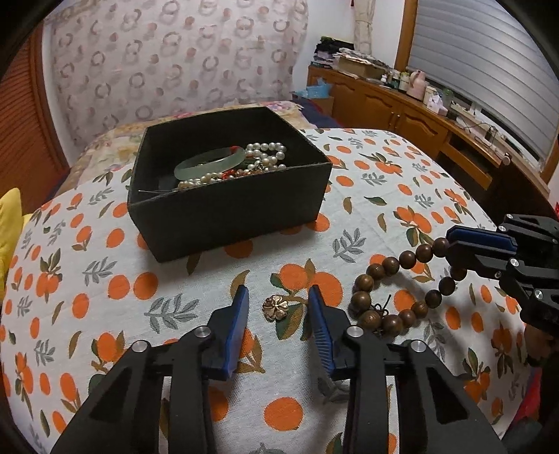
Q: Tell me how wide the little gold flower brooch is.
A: Probably around 15 mm.
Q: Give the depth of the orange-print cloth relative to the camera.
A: 123 mm, roughly.
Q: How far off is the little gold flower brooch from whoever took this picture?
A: The camera is 125 mm from the little gold flower brooch.
